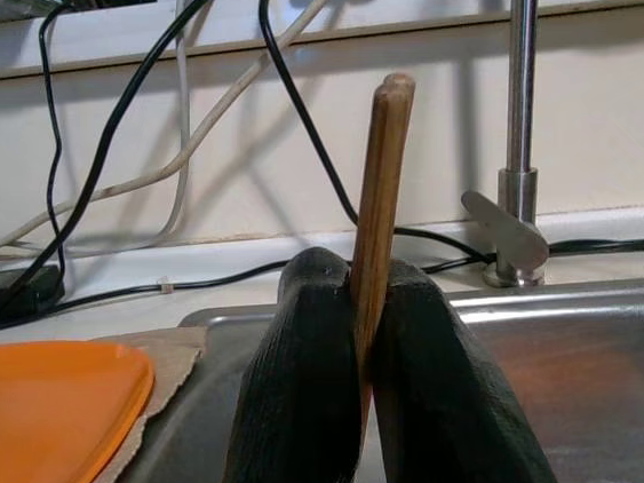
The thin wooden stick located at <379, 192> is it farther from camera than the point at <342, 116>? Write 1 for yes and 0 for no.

0

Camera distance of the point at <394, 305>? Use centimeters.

Approximately 7.2 centimeters.

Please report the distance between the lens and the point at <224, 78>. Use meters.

Approximately 0.382 meters.

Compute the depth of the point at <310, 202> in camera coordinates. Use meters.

Approximately 0.417 meters.

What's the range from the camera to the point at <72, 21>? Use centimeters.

Approximately 34.9 centimeters.

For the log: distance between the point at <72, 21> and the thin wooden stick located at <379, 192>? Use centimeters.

Approximately 38.6 centimeters.

